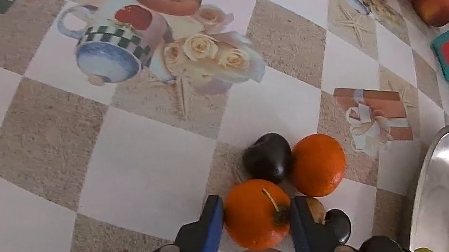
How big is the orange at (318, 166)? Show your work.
Actual span ≈ 3.6 cm
Opposite edges: (316, 197), (321, 133)
Span in the image = sqrt((321 - 316)^2 + (197 - 133)^2) = 64 px
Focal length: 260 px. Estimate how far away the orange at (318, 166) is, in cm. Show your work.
Distance = focal length * actual span / span in the image = 260 * 3.6 / 64 = 14.6 cm
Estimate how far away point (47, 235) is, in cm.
9.7
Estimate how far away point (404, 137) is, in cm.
21.7
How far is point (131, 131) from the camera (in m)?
0.130
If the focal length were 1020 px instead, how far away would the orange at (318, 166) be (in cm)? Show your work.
Distance = focal length * actual span / span in the image = 1020 * 3.6 / 64 = 57.4 cm
